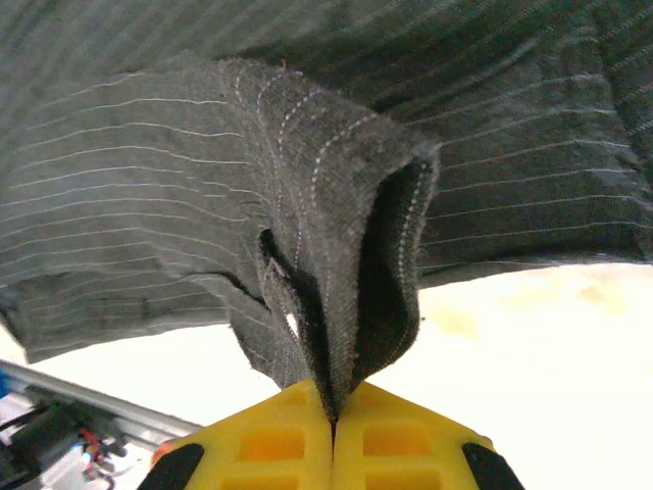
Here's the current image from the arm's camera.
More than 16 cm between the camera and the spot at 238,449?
No

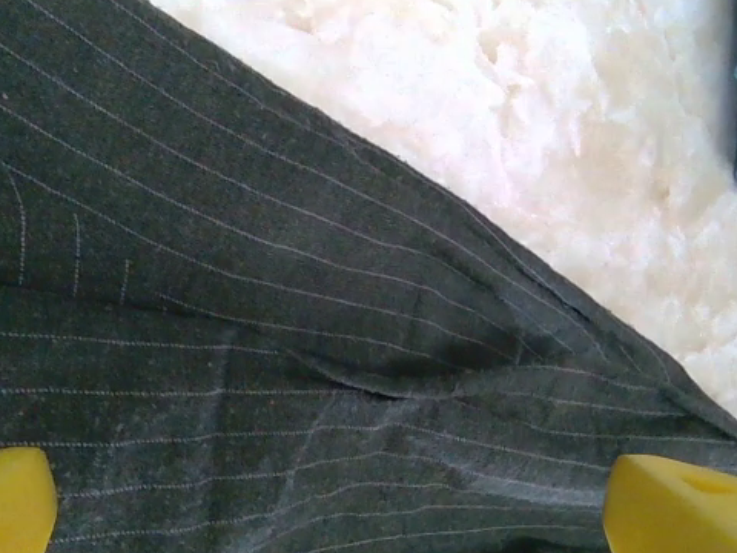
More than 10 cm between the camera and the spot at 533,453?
Yes

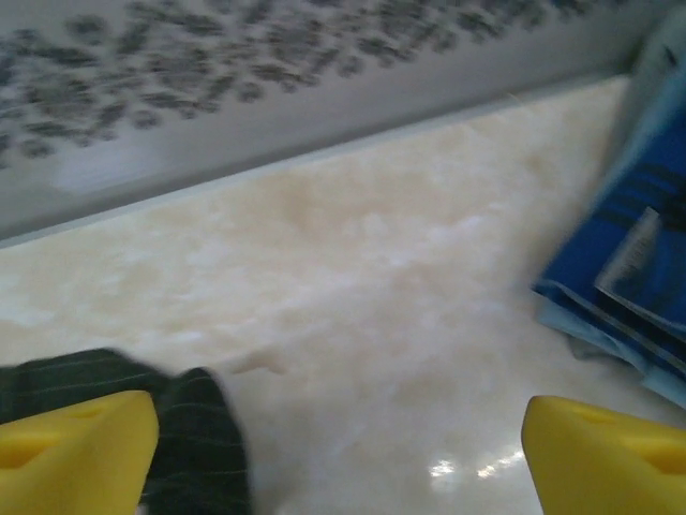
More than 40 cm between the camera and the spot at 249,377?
No

